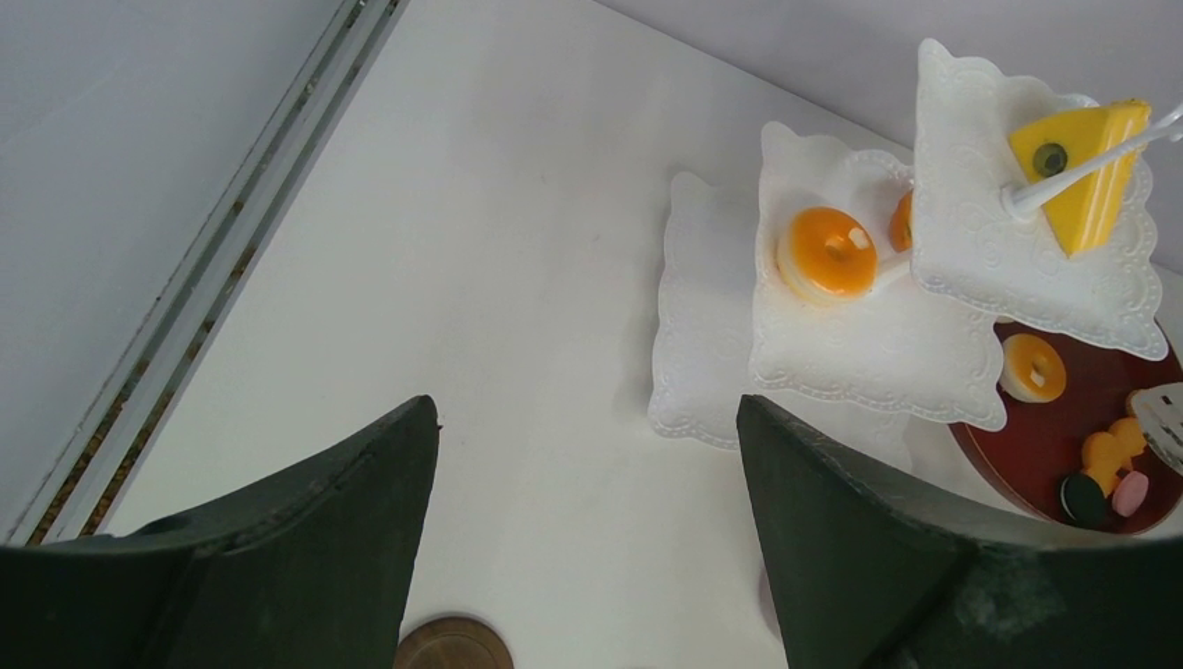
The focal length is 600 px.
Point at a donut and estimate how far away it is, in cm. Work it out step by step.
Position in the image: (827, 261)
Opposite edges: (785, 232), (871, 285)
Apparent span = √((871 − 785)² + (285 − 232)²) = 101 px
Actual span ≈ 6.5 cm
Distance from the camera = focal length × actual span / apparent span = 600 × 6.5 / 101 = 38.6 cm
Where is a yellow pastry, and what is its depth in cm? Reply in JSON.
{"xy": [1073, 135], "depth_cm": 29.6}
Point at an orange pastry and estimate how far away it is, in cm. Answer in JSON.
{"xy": [893, 233], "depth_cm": 42.1}
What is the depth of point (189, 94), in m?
0.429
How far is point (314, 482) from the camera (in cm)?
9.1
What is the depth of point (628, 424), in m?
0.491
